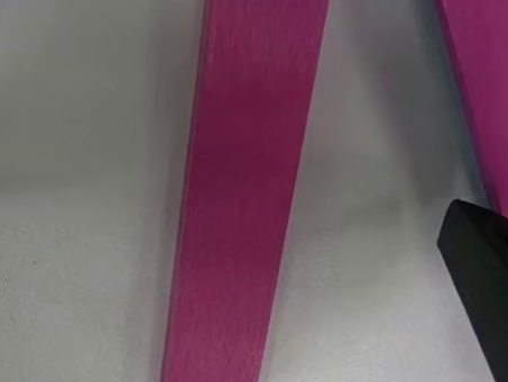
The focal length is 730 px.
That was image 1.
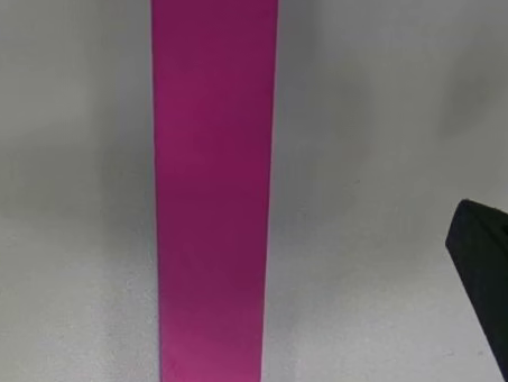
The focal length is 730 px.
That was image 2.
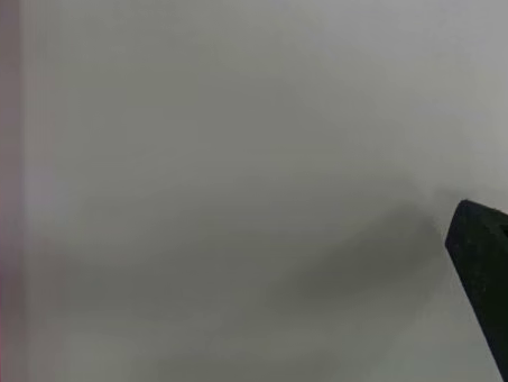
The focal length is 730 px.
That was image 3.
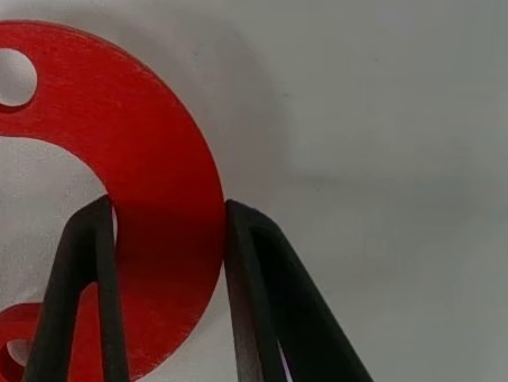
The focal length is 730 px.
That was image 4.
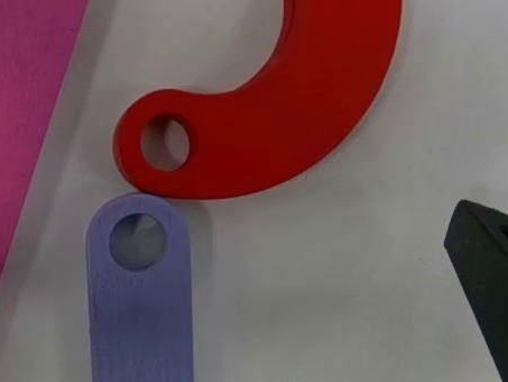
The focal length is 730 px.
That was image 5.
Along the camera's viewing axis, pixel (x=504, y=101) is 15.0 centimetres out.
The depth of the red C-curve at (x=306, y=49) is 13.2 centimetres.
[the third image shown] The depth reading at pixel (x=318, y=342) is 13.1 centimetres.
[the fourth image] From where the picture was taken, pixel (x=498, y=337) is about 14.2 centimetres away.
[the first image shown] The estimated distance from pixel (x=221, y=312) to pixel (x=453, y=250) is 4.1 centimetres.
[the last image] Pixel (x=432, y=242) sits 14.6 centimetres from the camera.
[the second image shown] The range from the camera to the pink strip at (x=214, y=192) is 12.8 centimetres.
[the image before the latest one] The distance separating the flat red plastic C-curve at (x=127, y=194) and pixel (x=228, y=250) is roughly 1.9 centimetres.
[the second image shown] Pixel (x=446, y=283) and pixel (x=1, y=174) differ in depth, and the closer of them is pixel (x=1, y=174).
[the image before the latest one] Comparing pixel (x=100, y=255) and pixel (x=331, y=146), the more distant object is pixel (x=331, y=146).
